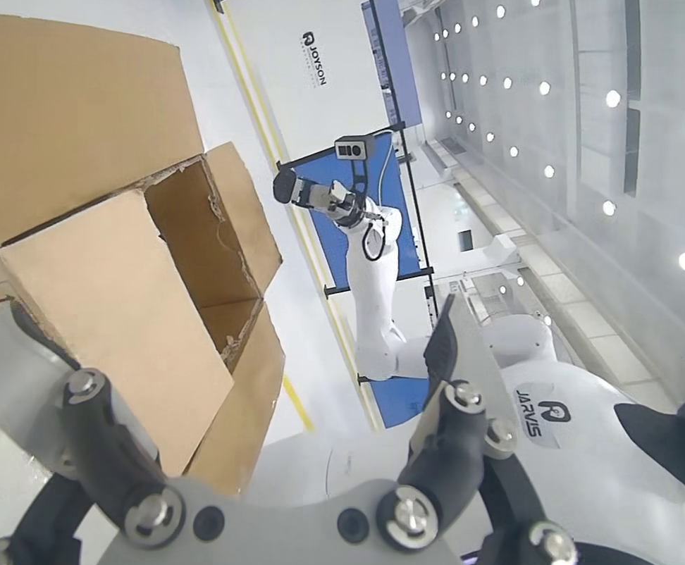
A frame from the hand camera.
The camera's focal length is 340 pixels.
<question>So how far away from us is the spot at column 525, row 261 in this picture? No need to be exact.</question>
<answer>Looks like 20 ft.</answer>
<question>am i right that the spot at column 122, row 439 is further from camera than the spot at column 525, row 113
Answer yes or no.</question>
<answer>no</answer>
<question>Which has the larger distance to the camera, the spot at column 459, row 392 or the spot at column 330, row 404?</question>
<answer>The more distant is the spot at column 330, row 404.</answer>
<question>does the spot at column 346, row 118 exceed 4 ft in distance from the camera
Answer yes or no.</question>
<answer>yes</answer>
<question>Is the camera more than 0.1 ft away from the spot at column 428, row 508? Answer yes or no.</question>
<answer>yes</answer>
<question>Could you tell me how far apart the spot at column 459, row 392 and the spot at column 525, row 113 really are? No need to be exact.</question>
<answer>That's roughly 23 ft.</answer>
